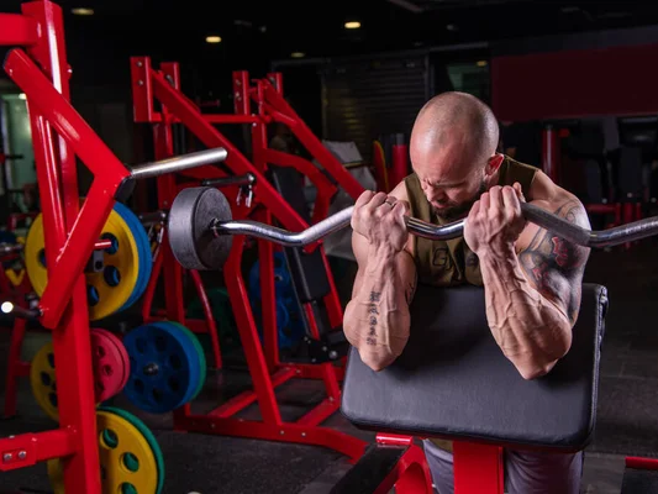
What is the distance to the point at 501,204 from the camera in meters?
0.79

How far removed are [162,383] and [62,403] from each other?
2.52 feet

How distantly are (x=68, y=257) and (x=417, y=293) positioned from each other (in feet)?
2.70

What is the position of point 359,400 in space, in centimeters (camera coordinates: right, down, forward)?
(4, 21, 100)

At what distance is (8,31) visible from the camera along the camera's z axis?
1462 mm

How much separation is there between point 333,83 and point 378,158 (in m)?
5.08

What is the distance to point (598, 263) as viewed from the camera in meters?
5.70

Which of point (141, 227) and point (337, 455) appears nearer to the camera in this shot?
point (141, 227)

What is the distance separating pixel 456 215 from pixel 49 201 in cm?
91

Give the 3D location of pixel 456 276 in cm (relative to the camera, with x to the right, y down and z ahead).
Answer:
(18, 4, 102)

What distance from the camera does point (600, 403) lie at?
2.64 meters

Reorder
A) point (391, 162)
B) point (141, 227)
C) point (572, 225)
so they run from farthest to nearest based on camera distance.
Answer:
1. point (391, 162)
2. point (141, 227)
3. point (572, 225)

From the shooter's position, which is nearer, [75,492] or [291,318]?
[75,492]

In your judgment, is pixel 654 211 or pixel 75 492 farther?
pixel 654 211

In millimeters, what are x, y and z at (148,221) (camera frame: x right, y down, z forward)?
(-544, -76, 2234)

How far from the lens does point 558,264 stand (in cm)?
98

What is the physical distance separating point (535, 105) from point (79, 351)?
774 cm

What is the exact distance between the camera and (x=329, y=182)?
2.86 metres

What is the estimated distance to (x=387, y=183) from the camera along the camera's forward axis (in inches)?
177

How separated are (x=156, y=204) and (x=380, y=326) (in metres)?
7.51

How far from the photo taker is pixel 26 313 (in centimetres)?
152

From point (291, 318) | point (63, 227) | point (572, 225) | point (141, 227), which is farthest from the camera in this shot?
point (291, 318)

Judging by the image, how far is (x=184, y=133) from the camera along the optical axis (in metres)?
7.84
